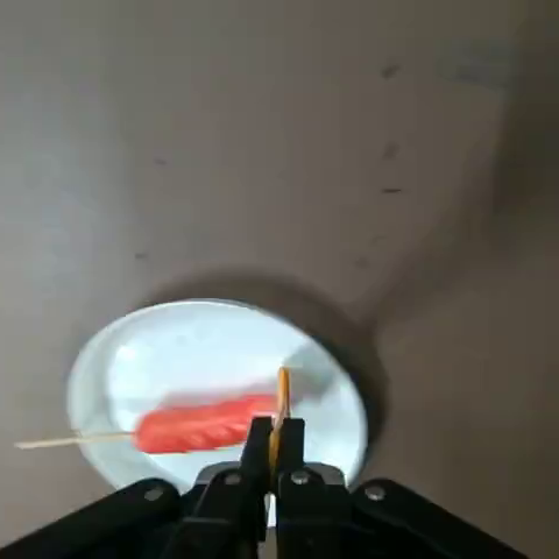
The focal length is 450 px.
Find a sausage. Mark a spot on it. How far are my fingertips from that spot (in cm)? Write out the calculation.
Where the fingertips would meet: pixel (279, 439), depth ≈ 15.6 cm
Sausage: pixel (205, 423), depth ≈ 26.9 cm
Forward = object depth - fingertip depth = 26.9 - 15.6 = 11.3 cm
Right of the fingertips ≈ -5.1 cm
Down from the fingertips ≈ 3.0 cm
Total distance = √(forward² + right² + down²) = √(11.3² + (-5.1)² + 3.0²) = 12.8 cm
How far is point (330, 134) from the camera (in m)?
0.220
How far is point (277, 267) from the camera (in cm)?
25.2
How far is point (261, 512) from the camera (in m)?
0.117
